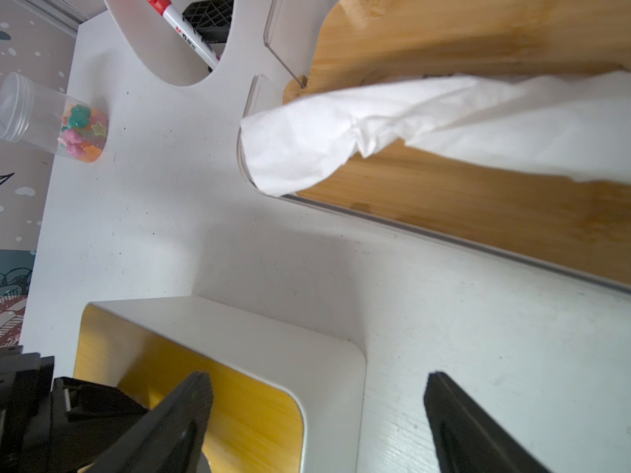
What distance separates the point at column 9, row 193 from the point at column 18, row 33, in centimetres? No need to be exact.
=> around 28 cm
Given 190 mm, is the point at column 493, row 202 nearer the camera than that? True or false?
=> true
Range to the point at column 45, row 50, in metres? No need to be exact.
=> around 0.53 m
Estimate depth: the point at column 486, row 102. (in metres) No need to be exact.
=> around 0.07 m
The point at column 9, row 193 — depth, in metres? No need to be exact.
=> around 0.51 m
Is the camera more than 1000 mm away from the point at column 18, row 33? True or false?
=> false
